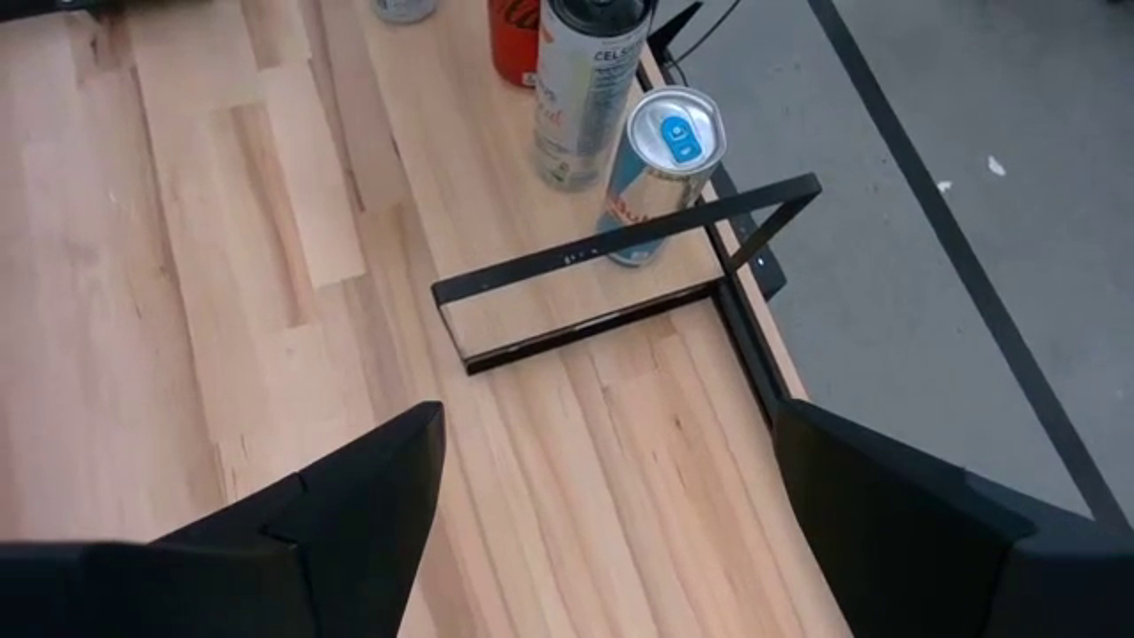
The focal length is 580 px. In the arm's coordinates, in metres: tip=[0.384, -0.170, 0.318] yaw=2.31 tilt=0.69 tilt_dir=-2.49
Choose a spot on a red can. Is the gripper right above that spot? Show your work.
Red can: at (514, 41)
Where the gripper would land: (545, 493)
Offset right in the image ~ -0.029 m
Offset up in the image ~ 0.295 m
Image right, in the arm's axes = (cos(yaw), sin(yaw)) = (cos(2.31), sin(2.31)) = (-0.674, 0.739)
Image up, in the arm's axes = (-sin(yaw), cos(yaw)) = (-0.739, -0.674)
Move = offset right * image right + offset up * image up = -0.029 * (-0.674, 0.739) + 0.295 * (-0.739, -0.674) = (-0.198, -0.220) m
Target = tip + move = (0.384, -0.170) + (-0.198, -0.220) = (0.186, -0.390) m
Length of the move = sqrt((-0.198)**2 + (-0.220)**2) = 0.296 m
Lined up (within 0.02 m)? 0.296 >= 0.02, so no
